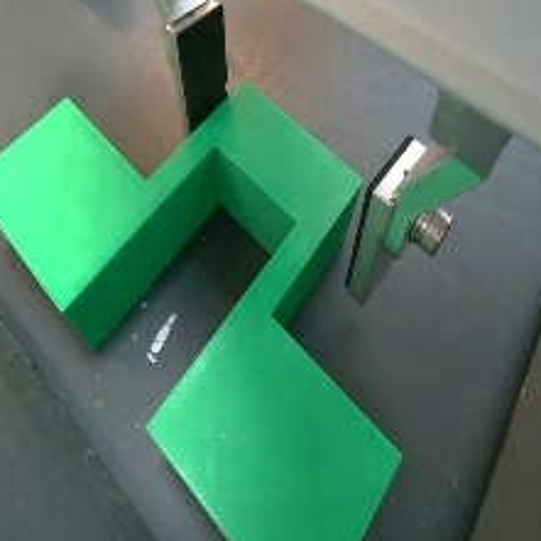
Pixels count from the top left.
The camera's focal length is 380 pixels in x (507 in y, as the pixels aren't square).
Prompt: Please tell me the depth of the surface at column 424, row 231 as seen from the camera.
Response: approx. 11.8 cm

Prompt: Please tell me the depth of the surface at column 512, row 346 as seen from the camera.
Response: approx. 15.7 cm

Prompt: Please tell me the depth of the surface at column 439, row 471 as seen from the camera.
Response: approx. 13.8 cm

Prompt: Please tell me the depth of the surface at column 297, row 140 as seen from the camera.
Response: approx. 15.2 cm

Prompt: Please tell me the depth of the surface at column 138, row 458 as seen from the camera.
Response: approx. 13.5 cm

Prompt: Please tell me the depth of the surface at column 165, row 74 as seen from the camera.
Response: approx. 20.5 cm

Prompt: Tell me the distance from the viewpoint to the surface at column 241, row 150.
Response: approx. 14.9 cm

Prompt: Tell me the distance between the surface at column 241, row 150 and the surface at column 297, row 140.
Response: approx. 2.3 cm

